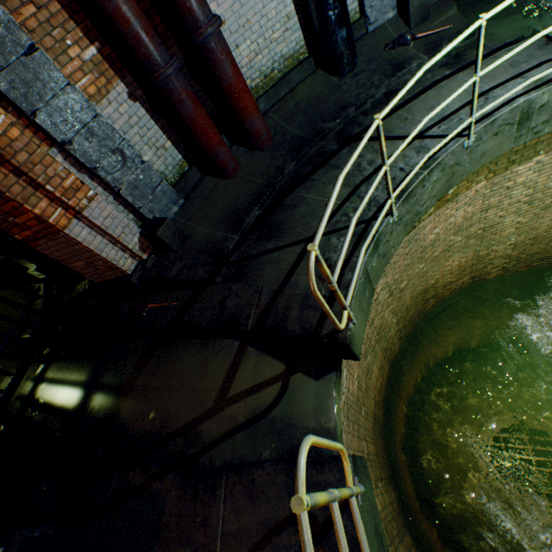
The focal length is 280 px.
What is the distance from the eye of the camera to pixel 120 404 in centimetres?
387

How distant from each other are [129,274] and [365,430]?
473cm

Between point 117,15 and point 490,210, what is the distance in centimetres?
649

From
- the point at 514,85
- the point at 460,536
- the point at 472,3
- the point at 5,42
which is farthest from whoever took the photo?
the point at 460,536

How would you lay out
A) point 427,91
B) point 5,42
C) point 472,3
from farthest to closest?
point 472,3 → point 427,91 → point 5,42

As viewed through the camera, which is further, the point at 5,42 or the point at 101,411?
the point at 101,411

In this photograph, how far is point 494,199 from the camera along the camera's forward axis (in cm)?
503

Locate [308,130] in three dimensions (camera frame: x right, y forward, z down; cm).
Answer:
(58, 493, -260)

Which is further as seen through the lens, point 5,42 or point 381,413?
point 381,413

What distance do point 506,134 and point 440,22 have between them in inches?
110

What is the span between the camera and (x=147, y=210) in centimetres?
435

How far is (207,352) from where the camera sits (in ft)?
12.1

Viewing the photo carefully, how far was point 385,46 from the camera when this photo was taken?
509cm

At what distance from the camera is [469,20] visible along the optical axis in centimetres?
487

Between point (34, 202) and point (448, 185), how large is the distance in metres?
5.41

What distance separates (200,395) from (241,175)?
11.9 feet

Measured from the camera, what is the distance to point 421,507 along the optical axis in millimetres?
9336

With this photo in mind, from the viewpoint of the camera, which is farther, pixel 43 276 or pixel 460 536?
pixel 460 536

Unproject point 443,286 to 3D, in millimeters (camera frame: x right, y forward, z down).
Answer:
(4195, 6902, 270)

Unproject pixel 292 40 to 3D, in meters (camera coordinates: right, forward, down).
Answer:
(0.31, 5.01, -4.26)

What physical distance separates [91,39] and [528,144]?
631 cm

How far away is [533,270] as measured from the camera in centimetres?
697

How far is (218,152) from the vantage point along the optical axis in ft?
15.0
